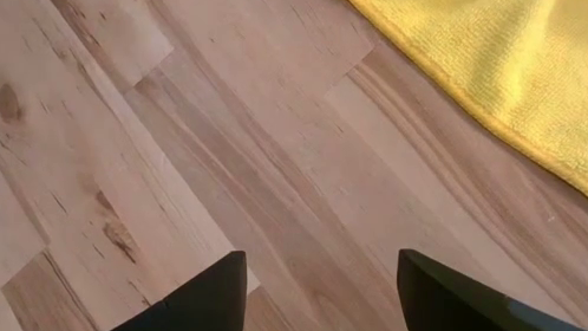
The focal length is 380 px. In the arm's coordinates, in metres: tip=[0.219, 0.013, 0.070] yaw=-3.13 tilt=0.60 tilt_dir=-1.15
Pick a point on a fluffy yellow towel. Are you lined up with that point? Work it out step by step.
Fluffy yellow towel: at (541, 53)
Going straight down, the gripper lands at: (355, 270)
Error right in the picture ≈ 0.094 m
Error up in the picture ≈ 0.104 m
Picture right, in the arm's axes = (cos(yaw), sin(yaw)) = (cos(-3.13), sin(-3.13)) = (-1.000, -0.012)
Picture up, in the arm's axes = (-sin(yaw), cos(yaw)) = (0.012, -1.000)
Move = error right × picture right + error up × picture up = 0.094 × (-1.000, -0.012) + 0.104 × (0.012, -1.000) = (-0.093, -0.105) m
Target = tip + move = (0.219, 0.013) + (-0.093, -0.105) = (0.126, -0.092) m
Distance to move = √((-0.093)² + (-0.105)²) = 0.140 m
Lined up (within 0.02 m)? 0.140 ≥ 0.02, so no
